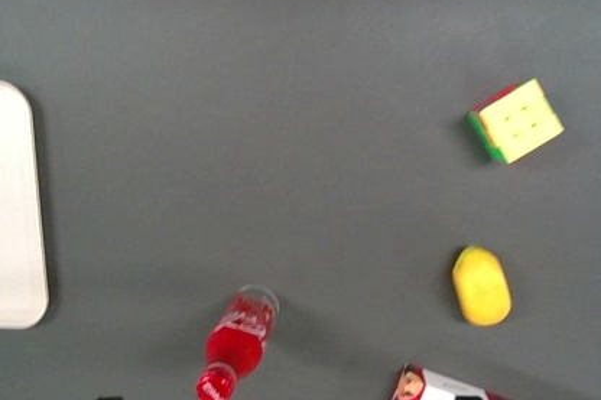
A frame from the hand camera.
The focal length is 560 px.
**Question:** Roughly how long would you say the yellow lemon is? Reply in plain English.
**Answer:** The length of the yellow lemon is about 3.2 in.

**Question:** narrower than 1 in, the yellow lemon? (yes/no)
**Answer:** No.

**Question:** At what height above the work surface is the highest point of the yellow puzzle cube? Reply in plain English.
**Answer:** Measured up from the work surface, the highest point of the yellow puzzle cube is at 2.3 in.

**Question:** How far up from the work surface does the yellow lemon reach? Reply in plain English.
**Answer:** The yellow lemon rises 2.0 in from the work surface.

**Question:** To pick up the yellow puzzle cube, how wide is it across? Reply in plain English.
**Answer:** The yellow puzzle cube is roughly 2.6 in across.

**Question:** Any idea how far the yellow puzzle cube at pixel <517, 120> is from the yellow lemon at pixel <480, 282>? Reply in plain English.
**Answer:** The actual distance between the yellow puzzle cube at pixel <517, 120> and the yellow lemon at pixel <480, 282> is close to 6.3 in.

